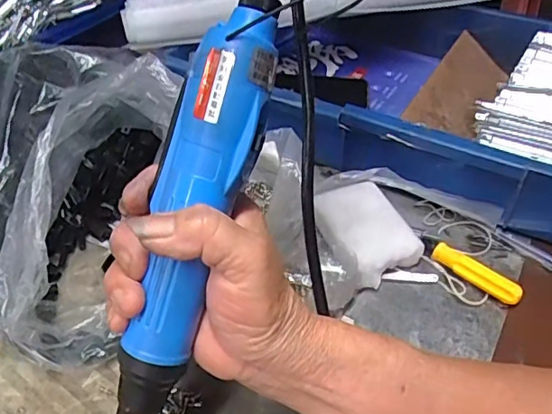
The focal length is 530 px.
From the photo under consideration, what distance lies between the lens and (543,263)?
1.324 ft

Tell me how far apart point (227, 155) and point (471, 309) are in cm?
24.1

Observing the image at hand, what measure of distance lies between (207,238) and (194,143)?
4.3 cm

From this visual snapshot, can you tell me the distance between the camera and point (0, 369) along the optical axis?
0.346 m

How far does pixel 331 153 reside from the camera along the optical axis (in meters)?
0.474

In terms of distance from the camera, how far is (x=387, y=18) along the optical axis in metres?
0.561

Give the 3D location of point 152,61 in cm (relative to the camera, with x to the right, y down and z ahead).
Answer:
(-8.8, -10.4, 37.5)

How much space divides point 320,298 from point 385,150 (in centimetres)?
17.8

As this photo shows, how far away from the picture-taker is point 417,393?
251 millimetres

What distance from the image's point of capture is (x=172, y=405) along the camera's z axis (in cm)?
32.5

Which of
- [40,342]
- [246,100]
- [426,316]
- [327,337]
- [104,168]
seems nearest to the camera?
[246,100]

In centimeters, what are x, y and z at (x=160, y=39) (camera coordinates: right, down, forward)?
(-11.1, -16.1, 50.5)

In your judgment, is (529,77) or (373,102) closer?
(529,77)

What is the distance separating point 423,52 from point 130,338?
1.684 ft

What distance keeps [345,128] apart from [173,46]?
20.0 cm

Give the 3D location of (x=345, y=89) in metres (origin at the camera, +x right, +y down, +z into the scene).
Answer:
(0.078, -0.131, 0.591)

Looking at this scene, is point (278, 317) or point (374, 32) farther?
point (374, 32)

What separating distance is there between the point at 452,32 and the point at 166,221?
48.2cm

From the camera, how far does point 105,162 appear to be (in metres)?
0.460

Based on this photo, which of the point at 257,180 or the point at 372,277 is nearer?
the point at 372,277

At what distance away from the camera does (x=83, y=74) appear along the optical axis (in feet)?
1.397

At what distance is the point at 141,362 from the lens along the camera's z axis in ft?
0.788

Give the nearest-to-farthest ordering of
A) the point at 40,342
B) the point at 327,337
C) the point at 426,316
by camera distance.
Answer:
the point at 327,337
the point at 40,342
the point at 426,316
